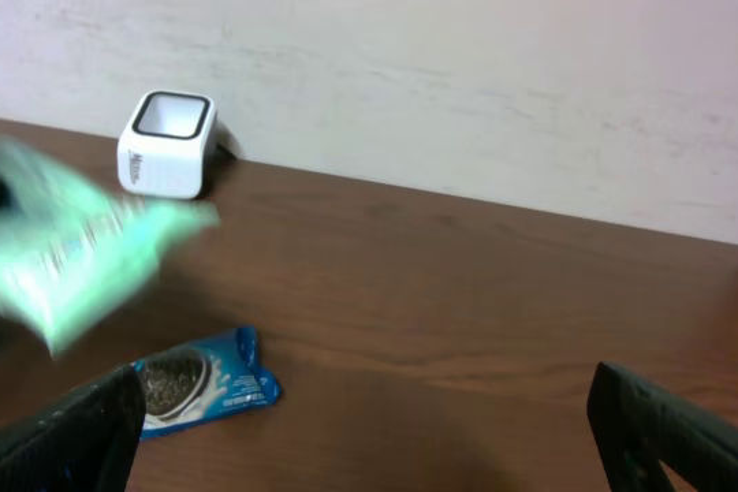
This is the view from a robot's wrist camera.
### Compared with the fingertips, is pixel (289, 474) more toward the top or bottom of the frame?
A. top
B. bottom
B

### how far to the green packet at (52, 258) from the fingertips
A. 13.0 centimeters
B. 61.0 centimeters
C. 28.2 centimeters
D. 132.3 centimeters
A

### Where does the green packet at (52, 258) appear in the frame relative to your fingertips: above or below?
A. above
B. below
A

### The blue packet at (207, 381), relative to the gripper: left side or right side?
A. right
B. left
B

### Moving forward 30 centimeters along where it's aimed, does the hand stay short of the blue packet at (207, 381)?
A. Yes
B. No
B

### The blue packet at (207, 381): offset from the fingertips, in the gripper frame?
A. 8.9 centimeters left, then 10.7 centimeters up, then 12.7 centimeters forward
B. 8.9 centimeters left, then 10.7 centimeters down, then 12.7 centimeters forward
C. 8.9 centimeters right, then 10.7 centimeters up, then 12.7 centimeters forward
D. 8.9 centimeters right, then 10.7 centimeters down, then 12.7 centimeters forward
B

